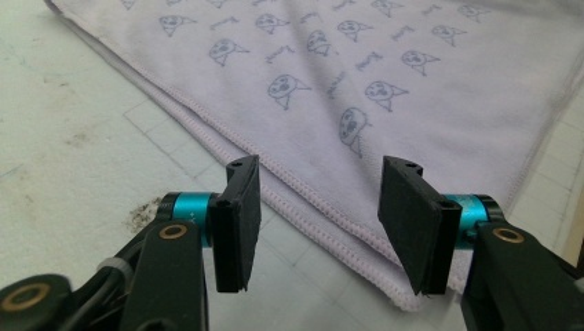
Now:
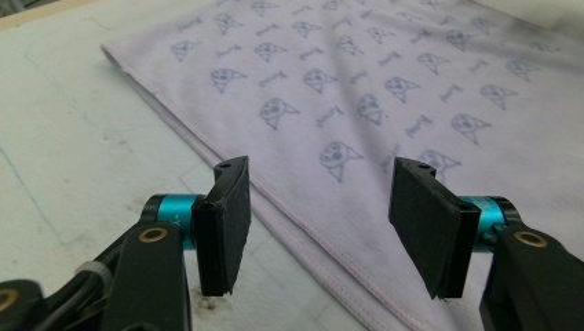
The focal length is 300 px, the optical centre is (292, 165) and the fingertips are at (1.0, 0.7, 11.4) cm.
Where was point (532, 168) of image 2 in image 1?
[476, 94]
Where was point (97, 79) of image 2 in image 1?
[38, 28]
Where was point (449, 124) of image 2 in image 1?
[399, 59]
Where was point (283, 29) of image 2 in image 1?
out of view
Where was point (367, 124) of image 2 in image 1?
[316, 60]
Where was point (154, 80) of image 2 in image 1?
[99, 25]
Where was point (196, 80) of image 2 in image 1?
[143, 25]
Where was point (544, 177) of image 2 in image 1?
[488, 101]
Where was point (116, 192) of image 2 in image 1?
[55, 129]
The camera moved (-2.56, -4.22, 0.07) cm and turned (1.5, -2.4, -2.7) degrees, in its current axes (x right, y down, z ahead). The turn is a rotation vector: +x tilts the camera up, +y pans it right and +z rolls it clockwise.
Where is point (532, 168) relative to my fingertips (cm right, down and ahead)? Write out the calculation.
Same point in image 1: (476, 94)
Lens distortion: small
Without the rotation = (476, 94) rotated by (-1.5, 2.4, 2.7) degrees = (496, 110)
Parallax in y = 110 − 168 = -58 px
Pixels from centre = 110 − 165 = -55 px
Depth = (focal length × move down − pixels from centre × move ahead) / parallax = (300 × (-4.22) − (-55) × 0.07) / (-58) = (-1266 − (-3.85)) / (-58) = -1262.15 / (-58) = 21.8 cm
Right of the camera ≈ 17.6 cm
Down from the camera ≈ 0.2 cm
Offset = (right, down, depth) − fingertips = (17.6, 0.2, 21.8) − (1.0, 0.7, 11.4) = (16.6, -0.5, 10.4) cm
Between the fingers? no
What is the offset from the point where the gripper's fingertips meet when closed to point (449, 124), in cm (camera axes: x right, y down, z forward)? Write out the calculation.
Same point in image 1: (399, 59)
Lens distortion: small
Without the rotation = (399, 59) rotated by (-1.5, 2.4, 2.7) degrees = (417, 72)
Parallax in y = 72 − 124 = -52 px
Pixels from centre = 72 − 165 = -93 px
Depth = (focal length × move down − pixels from centre × move ahead) / parallax = (300 × (-4.22) − (-93) × 0.07) / (-52) = (-1266 − (-6.51)) / (-52) = -1259.49 / (-52) = 24.2 cm
Right of the camera = (x − centre x) × depth / focal length = (449 − 292) × 24.2 / 300 = 12.7 cm
Down from the camera = (y − centre y) × depth / focal length = (124 − 165) × 24.2 / 300 = -3.3 cm
Offset = (right, down, depth) − fingertips = (12.7, -3.3, 24.2) − (1.0, 0.7, 11.4) = (11.7, -4.0, 12.8) cm
Between the fingers? no
